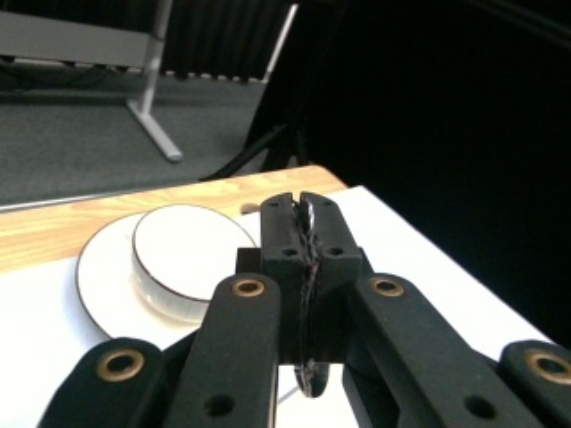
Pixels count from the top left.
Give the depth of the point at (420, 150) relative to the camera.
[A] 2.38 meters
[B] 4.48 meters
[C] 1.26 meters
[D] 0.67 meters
C
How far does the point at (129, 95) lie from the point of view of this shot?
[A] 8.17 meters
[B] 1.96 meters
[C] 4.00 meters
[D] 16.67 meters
B
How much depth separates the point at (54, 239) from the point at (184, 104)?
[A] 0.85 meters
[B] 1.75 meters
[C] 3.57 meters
B
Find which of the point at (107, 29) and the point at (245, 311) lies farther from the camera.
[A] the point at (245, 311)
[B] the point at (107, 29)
B
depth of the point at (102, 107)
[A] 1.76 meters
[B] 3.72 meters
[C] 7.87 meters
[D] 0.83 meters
A
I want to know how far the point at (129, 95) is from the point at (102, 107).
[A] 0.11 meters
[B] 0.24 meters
B
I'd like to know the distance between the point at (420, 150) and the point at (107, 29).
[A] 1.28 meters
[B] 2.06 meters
A
